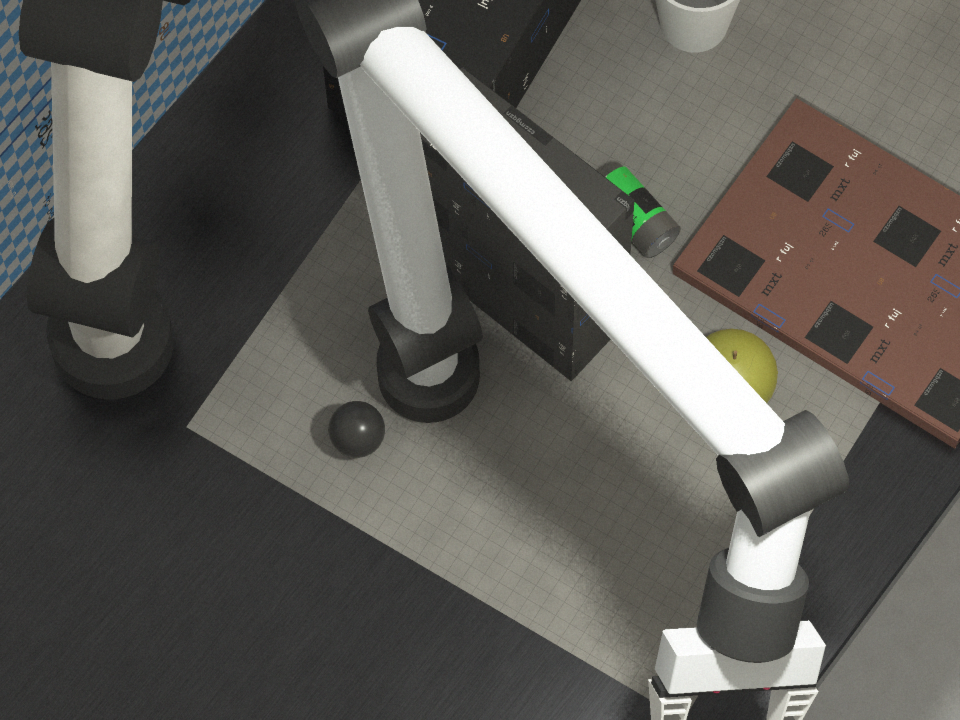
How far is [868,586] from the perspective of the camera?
2216mm

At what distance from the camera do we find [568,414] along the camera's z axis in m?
2.268

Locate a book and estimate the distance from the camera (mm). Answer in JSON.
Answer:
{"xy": [843, 264], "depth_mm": 2294}

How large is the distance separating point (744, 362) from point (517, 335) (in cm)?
17.0

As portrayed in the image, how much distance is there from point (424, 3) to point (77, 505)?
0.432m

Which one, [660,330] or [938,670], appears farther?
[938,670]

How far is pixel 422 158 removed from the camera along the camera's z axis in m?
2.025

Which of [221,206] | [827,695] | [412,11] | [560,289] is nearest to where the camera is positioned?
[412,11]

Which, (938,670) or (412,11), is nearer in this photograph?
(412,11)

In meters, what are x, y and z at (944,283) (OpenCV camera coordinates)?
(0.331, -0.054, 2.288)

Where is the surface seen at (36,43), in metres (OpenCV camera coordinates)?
(-0.276, -0.197, 1.997)

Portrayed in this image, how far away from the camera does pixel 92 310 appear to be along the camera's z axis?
2160mm

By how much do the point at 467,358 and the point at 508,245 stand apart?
4.76 inches

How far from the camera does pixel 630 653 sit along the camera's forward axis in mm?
2199

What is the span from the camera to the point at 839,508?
223.9cm

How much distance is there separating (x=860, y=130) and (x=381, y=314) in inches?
16.34

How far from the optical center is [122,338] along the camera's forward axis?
87.76 inches

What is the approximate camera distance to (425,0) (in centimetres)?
228.7
